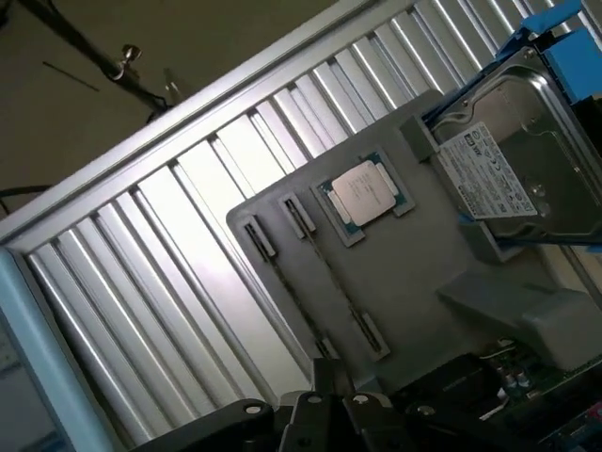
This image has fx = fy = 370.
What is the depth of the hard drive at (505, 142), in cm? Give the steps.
True size ≈ 9.9 cm
Edge pixels: (473, 87), (565, 242)
Apparent size = √((565 - 473)² + (242 - 87)²) = 180 px
Distance = focal length · true size / apparent size = 370 · 9.9 / 180 = 20.4 cm
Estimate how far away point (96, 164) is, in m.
0.310
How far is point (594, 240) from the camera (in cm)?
18.1
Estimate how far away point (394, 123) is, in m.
0.304
